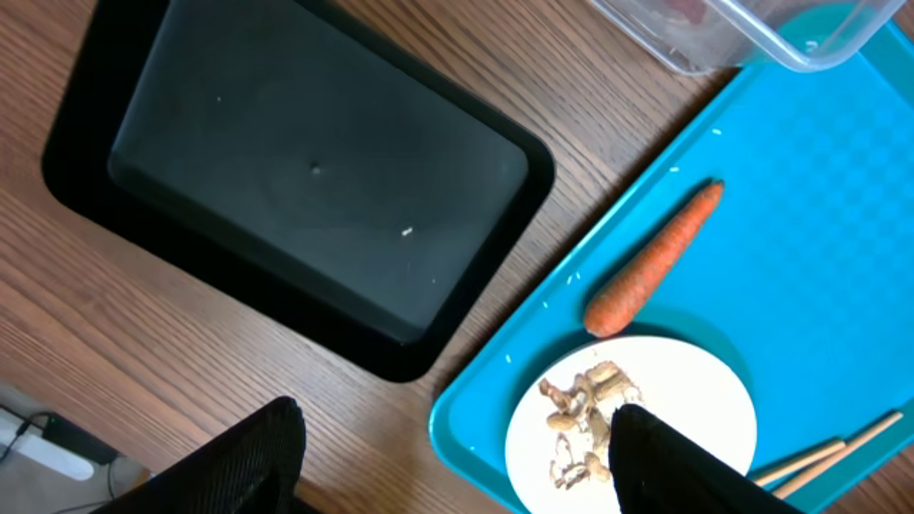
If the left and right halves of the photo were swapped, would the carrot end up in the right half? no
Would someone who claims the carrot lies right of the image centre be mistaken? no
